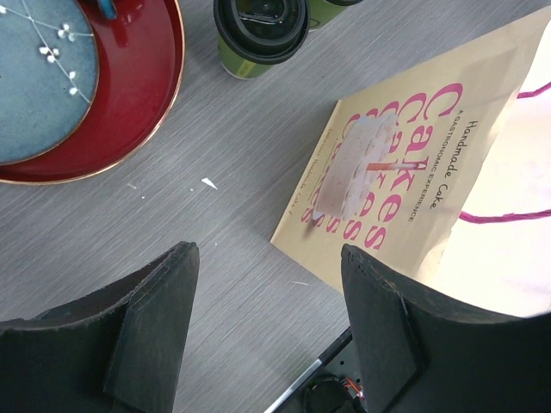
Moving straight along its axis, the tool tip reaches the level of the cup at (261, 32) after 8.9 inches.
